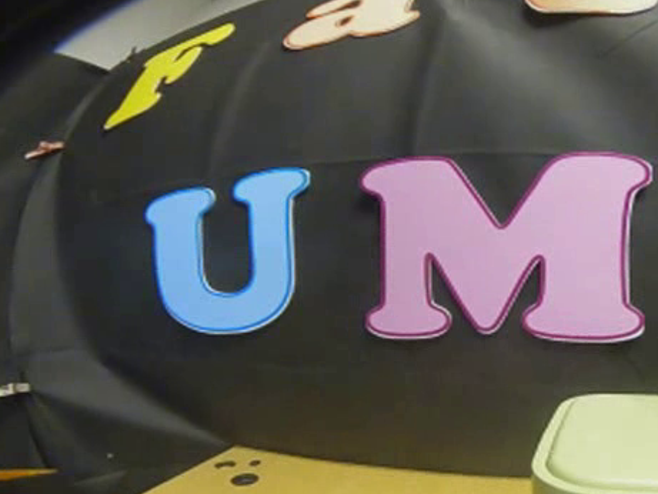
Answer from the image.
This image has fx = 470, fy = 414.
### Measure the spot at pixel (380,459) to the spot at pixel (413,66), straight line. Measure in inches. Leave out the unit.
29.0

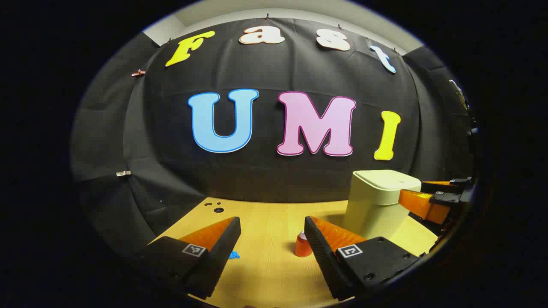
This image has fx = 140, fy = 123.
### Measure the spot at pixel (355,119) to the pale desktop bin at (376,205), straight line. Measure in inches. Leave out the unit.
18.0

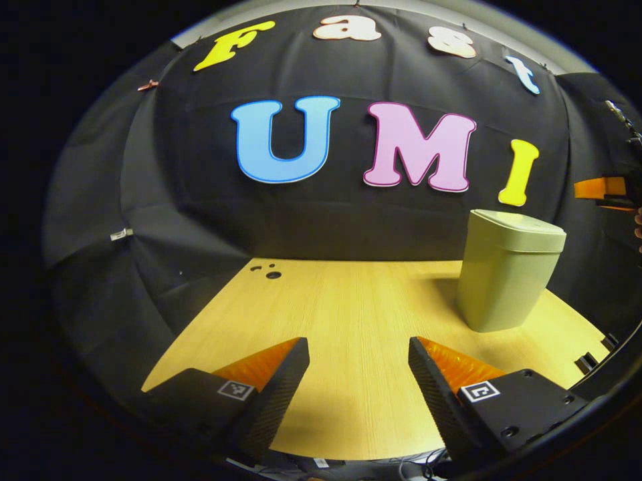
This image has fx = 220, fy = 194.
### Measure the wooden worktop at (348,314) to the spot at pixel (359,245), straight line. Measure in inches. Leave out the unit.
11.9

